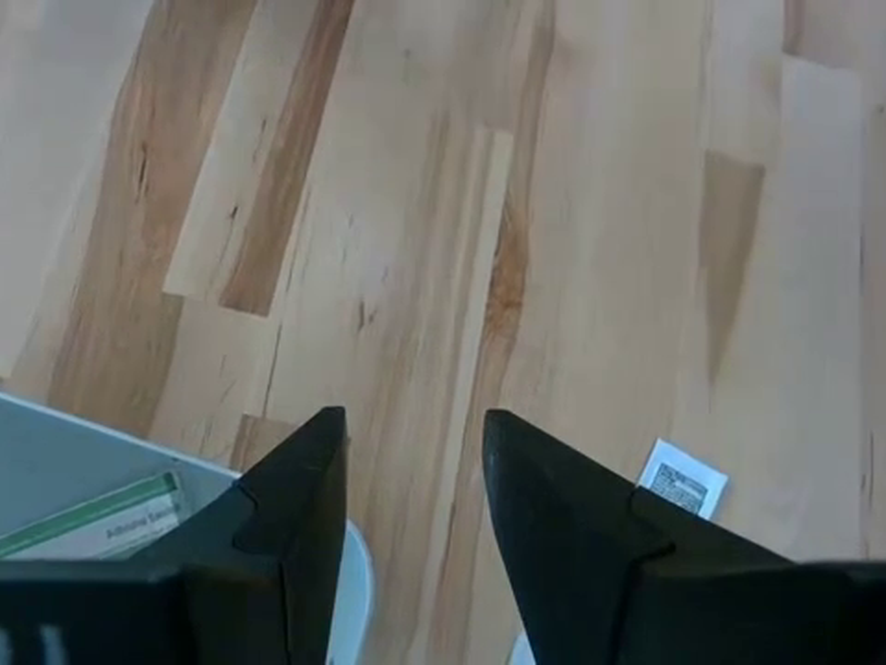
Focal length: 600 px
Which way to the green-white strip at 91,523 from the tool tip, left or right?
left
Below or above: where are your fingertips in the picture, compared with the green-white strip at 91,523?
above
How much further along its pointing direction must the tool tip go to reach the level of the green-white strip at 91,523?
~3.1 inches
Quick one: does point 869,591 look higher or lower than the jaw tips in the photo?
lower
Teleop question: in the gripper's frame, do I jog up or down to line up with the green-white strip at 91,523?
down
